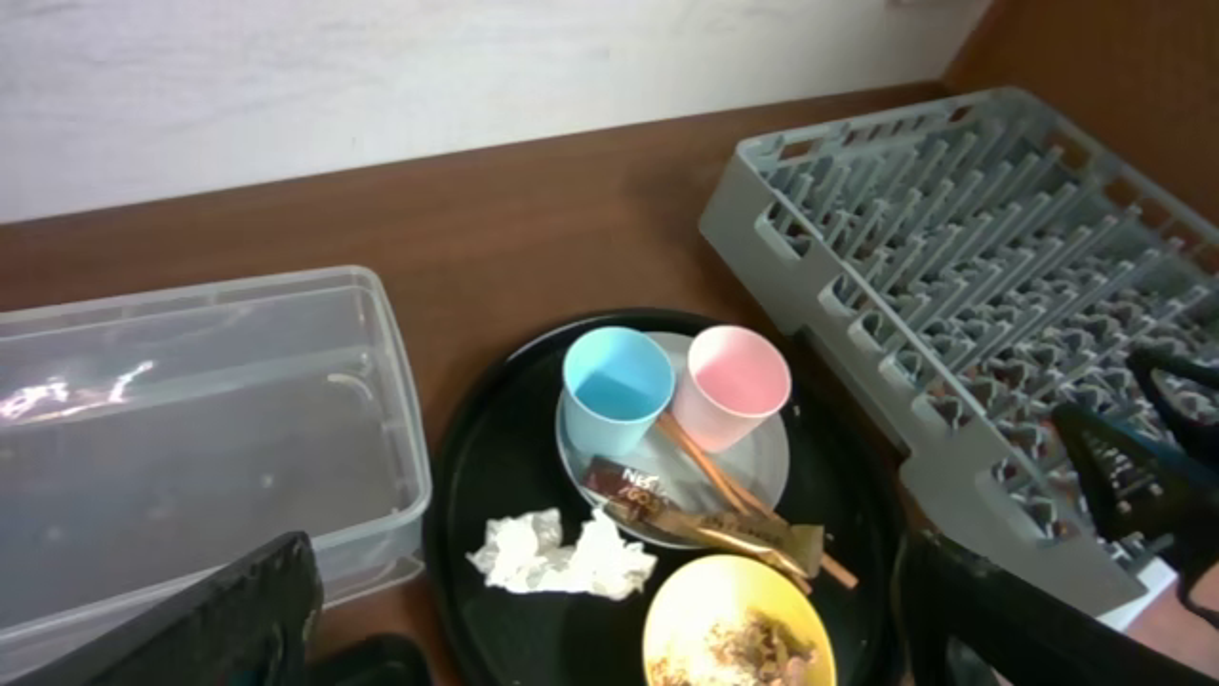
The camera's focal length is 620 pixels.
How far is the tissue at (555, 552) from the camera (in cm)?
40.7
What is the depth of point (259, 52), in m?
0.499
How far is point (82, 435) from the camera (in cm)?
41.4
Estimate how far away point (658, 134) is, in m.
0.758
